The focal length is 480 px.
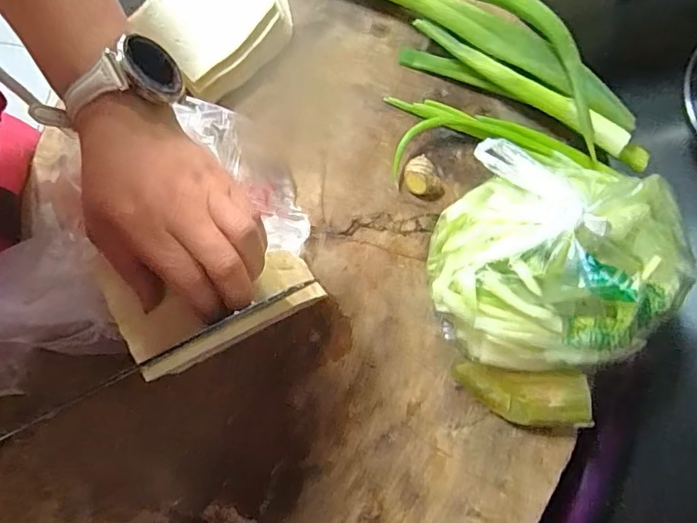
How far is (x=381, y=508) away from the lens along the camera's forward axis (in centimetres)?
32.1

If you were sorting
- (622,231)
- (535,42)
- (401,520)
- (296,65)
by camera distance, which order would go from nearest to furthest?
(622,231) < (401,520) < (535,42) < (296,65)

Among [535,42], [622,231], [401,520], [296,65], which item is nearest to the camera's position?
[622,231]

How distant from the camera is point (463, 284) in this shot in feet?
0.987

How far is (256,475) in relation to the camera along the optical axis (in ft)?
1.064

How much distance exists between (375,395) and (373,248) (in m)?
0.107

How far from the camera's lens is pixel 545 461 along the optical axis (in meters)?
0.318

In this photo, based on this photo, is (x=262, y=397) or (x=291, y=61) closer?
(x=262, y=397)

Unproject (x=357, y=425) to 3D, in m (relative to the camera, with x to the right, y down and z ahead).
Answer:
(0.006, 0.114, 0.332)

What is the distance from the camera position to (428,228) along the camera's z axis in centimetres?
36.4

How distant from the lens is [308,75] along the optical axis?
0.396 metres

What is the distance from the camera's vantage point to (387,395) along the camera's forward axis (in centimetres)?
33.7

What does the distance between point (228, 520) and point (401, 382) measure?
148 millimetres

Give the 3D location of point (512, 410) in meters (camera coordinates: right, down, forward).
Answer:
(0.105, 0.095, 0.308)

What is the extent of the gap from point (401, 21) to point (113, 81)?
24.7 centimetres

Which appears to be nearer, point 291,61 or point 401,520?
point 401,520

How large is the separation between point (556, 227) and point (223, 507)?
10.97 inches

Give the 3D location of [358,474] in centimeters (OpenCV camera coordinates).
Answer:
(0.7, 14.5, 32.5)

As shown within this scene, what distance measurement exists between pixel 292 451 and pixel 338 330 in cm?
8.9

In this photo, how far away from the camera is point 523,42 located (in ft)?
1.189

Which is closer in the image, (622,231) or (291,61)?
(622,231)

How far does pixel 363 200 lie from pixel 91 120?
19.0 centimetres

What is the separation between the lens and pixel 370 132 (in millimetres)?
381
